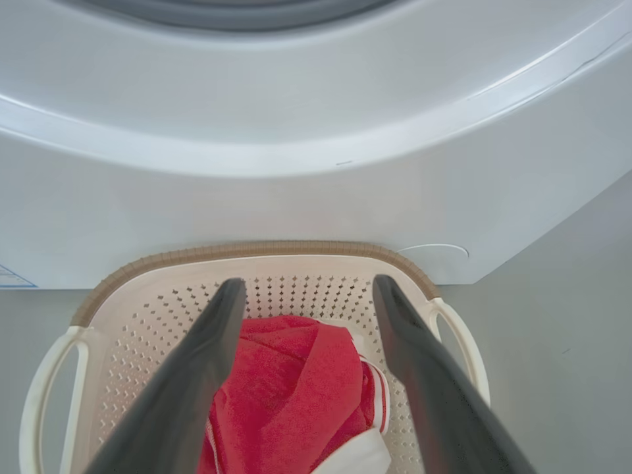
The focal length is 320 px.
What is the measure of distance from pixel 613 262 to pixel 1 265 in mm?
757

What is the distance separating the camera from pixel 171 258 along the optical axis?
0.265m

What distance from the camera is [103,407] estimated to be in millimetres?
242

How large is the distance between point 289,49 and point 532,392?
0.432m

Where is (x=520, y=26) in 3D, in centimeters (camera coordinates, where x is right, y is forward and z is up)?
(9.6, 14.4, 9.9)

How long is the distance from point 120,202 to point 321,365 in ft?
0.633

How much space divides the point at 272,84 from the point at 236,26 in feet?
0.104

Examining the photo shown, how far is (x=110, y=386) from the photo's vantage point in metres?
0.253

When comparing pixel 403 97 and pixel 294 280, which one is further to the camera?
pixel 294 280

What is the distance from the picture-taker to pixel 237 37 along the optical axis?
14.4 centimetres

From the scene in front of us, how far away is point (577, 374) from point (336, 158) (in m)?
0.413

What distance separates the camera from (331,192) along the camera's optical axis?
8.69 inches

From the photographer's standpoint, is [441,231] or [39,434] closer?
[39,434]

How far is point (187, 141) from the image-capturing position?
7.60 inches

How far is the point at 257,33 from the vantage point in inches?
5.65

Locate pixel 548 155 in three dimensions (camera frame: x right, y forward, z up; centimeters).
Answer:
(14.6, 19.8, 5.2)

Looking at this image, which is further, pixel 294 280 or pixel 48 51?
pixel 294 280

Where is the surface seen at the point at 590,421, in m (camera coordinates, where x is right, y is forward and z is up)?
(0.314, 0.357, -0.211)

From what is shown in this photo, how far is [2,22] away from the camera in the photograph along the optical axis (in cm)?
12.8

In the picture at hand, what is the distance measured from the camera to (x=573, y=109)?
0.167 meters

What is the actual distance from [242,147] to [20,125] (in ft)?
0.388

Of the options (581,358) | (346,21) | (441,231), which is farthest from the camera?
(581,358)

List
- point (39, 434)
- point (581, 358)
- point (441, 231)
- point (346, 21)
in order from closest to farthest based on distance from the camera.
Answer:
1. point (346, 21)
2. point (39, 434)
3. point (441, 231)
4. point (581, 358)
